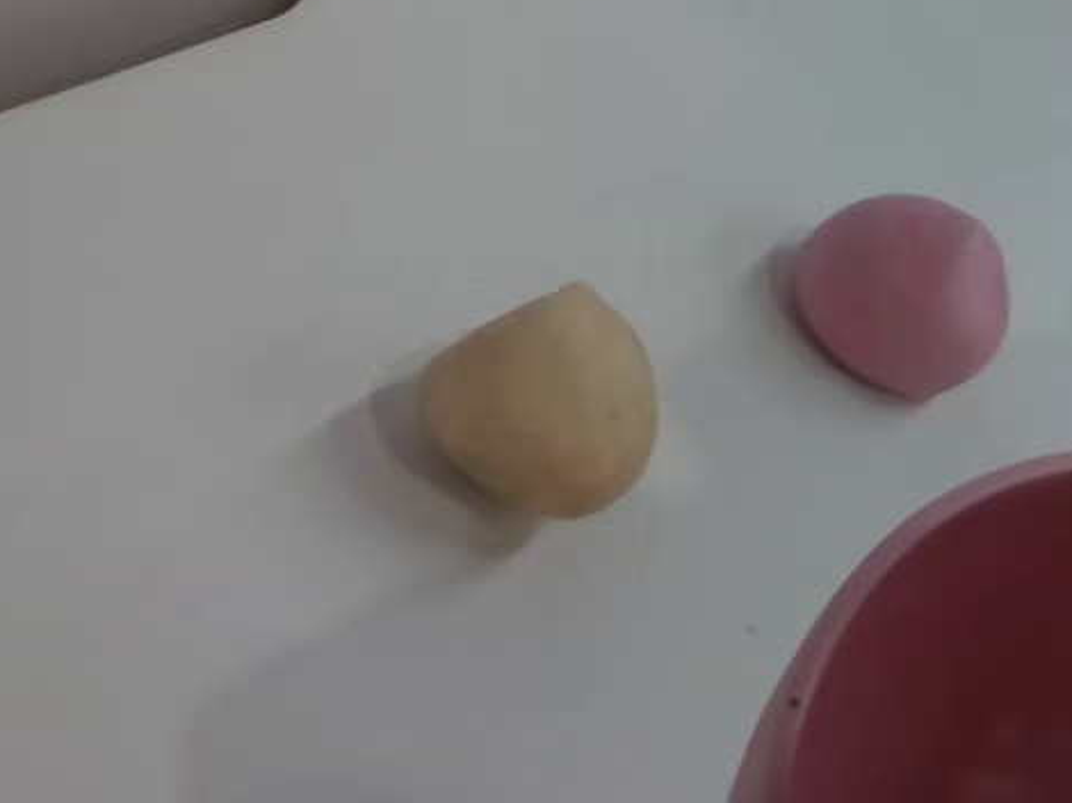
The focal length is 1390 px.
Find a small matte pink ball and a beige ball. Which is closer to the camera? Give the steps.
Small matte pink ball: at (899, 277), depth ~ 41.3 cm
Beige ball: at (543, 402), depth ~ 31.6 cm
Compare the depths: 31.6 < 41.3
Closer to the camera: beige ball
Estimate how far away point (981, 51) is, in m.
0.604
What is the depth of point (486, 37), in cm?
48.0
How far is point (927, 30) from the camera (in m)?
0.598
